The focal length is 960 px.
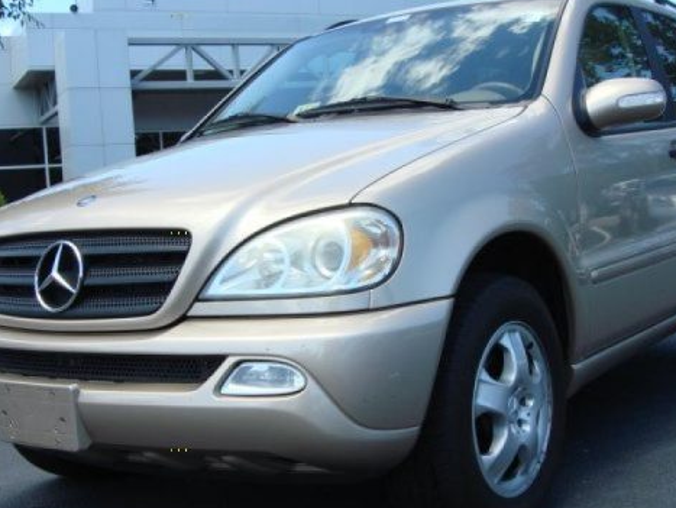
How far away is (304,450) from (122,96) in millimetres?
18589

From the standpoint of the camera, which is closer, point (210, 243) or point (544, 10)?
point (210, 243)

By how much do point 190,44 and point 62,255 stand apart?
62.6 feet

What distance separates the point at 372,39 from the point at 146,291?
1978mm

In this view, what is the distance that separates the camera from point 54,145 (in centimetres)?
2565

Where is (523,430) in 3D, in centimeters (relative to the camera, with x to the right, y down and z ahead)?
(60, 57, 306)

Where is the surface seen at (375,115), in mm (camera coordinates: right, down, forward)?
(142, -525, 3632)

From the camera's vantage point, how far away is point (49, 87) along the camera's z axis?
24.1 meters

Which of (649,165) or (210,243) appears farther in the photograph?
(649,165)

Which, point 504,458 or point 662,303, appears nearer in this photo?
point 504,458

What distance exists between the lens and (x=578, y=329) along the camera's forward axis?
11.1 feet

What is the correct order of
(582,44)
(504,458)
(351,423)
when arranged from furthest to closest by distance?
(582,44)
(504,458)
(351,423)

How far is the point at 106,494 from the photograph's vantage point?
3.82 m

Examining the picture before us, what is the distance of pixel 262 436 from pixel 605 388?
306 centimetres

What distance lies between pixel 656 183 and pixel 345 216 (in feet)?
6.12

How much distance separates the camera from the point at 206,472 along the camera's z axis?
108 inches

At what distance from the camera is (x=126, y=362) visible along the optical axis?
2682 mm

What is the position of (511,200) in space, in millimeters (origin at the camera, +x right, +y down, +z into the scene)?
(554, -170, 3050)

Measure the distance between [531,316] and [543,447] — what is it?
0.45 m

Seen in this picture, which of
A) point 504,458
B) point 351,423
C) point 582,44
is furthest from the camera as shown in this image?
point 582,44

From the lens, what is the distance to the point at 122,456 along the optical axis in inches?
109

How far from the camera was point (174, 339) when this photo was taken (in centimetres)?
261

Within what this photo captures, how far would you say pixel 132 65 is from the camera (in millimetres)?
24023
